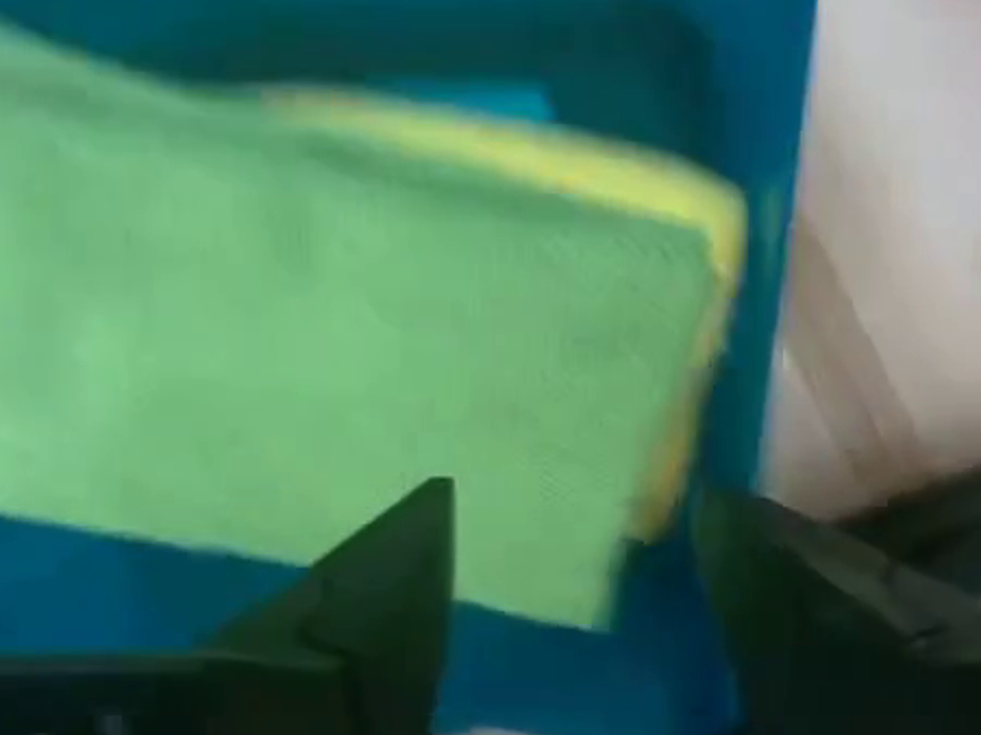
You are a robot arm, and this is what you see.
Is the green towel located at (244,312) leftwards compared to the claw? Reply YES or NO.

YES

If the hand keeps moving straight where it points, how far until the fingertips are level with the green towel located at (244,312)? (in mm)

66 millimetres

